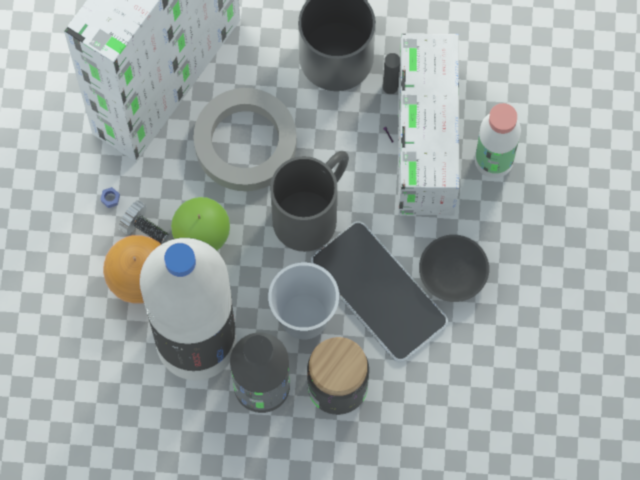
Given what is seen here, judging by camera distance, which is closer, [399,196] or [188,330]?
[188,330]

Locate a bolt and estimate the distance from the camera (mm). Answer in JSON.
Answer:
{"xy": [141, 223], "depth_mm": 2512}

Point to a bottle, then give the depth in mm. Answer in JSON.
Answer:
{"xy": [189, 308], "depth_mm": 2249}

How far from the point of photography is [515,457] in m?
2.459

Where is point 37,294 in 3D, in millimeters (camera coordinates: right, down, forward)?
(-310, 60, 2514)

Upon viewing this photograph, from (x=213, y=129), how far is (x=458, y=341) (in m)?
0.363

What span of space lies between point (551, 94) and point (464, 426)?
397mm

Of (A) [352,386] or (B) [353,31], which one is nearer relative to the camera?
(A) [352,386]

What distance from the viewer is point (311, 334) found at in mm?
2463

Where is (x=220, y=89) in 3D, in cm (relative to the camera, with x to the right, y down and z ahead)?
(-11.2, -17.0, 258.6)

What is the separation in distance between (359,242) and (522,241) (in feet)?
0.592

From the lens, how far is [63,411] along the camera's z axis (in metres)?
2.474

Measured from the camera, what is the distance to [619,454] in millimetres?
2460

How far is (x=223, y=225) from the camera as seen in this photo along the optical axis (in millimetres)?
2487

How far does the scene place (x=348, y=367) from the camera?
7.843 feet

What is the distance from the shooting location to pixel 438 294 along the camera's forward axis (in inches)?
98.27

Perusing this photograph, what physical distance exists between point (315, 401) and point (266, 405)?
5.3 centimetres

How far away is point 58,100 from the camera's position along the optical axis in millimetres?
2582
